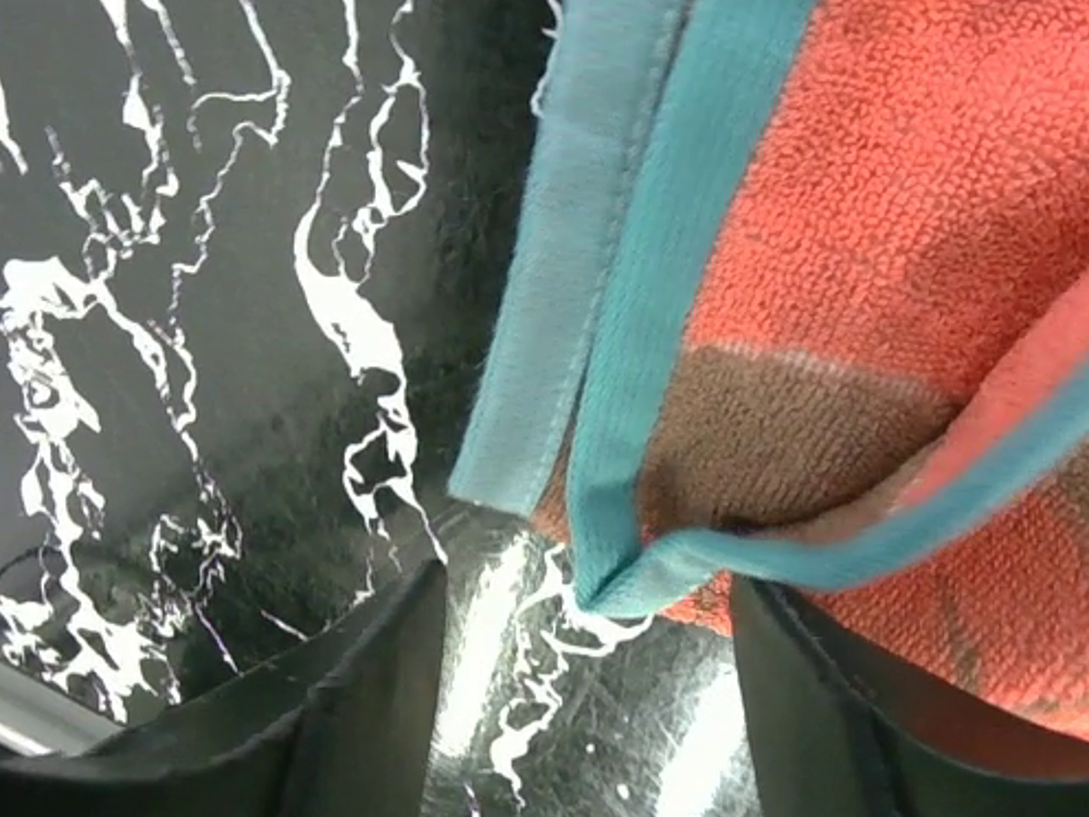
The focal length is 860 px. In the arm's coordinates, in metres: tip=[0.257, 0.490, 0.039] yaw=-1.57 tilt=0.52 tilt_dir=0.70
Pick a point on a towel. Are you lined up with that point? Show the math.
Towel: at (962, 383)
Going straight down, the gripper lands at: (587, 582)
Offset right in the picture ≈ 0.054 m
Offset up in the picture ≈ 0.042 m
Picture right, in the arm's axes = (cos(yaw), sin(yaw)) = (cos(-1.57), sin(-1.57)) = (0.001, -1.000)
Picture up, in the arm's axes = (-sin(yaw), cos(yaw)) = (1.000, 0.001)
Move = offset right * picture right + offset up * picture up = 0.054 * (0.001, -1.000) + 0.042 * (1.000, 0.001) = (0.042, -0.054) m
Goal = tip + move = (0.257, 0.490) + (0.042, -0.054) = (0.299, 0.436) m
Length of the move = sqrt(0.042^2 + (-0.054)^2) = 0.068 m
Lined up (within 0.02 m)? 0.068 >= 0.02, so no
